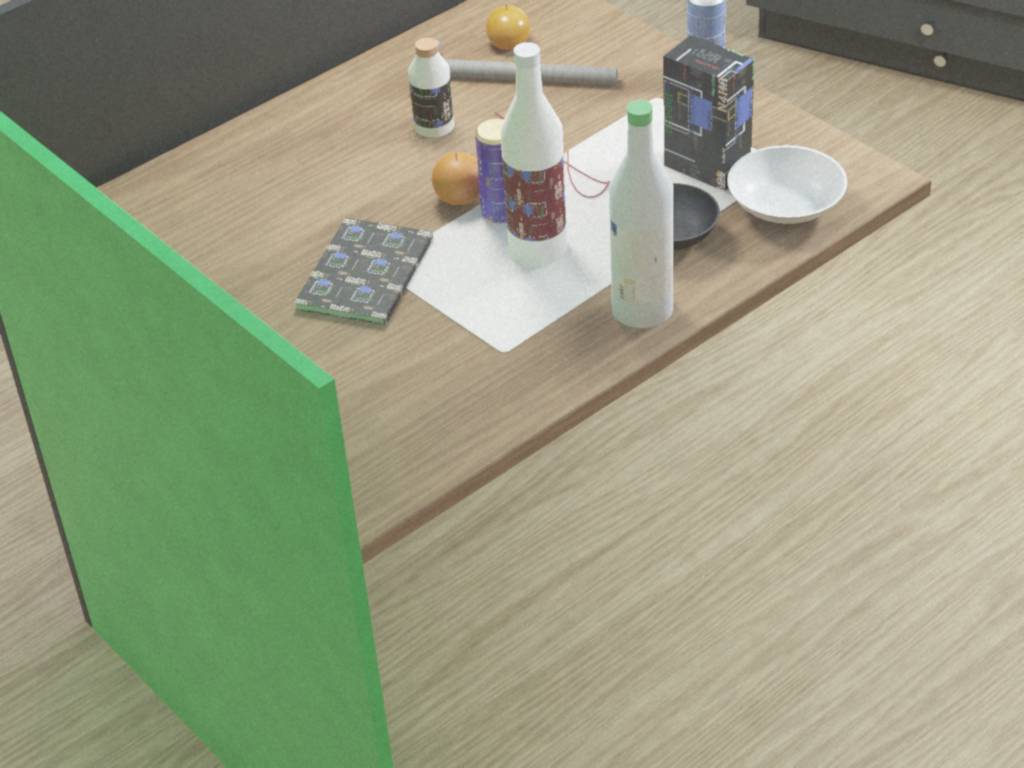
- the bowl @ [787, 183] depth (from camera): 2.69 m.
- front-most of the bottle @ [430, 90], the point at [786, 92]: The bottle @ [430, 90].
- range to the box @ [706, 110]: 2.62 m.
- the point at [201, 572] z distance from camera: 2.65 m.
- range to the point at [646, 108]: 2.32 m.
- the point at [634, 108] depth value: 2.32 m.
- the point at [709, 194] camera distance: 2.62 m.
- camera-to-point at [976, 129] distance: 4.09 m.
